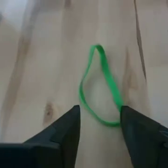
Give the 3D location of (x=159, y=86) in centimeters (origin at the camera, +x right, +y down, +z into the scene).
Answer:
(6.3, 0.2, 12.4)

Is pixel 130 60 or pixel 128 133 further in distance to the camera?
pixel 130 60

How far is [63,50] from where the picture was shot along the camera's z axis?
0.160 m

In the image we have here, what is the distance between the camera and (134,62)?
138 mm

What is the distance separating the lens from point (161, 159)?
57 mm

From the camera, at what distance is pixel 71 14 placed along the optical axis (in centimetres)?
18.2

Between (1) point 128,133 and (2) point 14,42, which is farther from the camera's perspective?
(2) point 14,42

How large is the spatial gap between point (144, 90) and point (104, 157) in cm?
6.2

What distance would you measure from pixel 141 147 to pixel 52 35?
0.478 ft

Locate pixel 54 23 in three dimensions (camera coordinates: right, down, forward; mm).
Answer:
(-35, -72, 181)

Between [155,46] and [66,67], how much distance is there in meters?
0.087

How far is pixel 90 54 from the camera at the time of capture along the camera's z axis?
0.496 feet

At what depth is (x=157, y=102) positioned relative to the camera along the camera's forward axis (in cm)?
11.8

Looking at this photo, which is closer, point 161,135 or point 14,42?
point 161,135

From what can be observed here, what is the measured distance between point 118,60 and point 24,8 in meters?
0.153

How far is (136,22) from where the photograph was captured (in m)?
0.159

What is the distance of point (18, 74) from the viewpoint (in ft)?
0.512
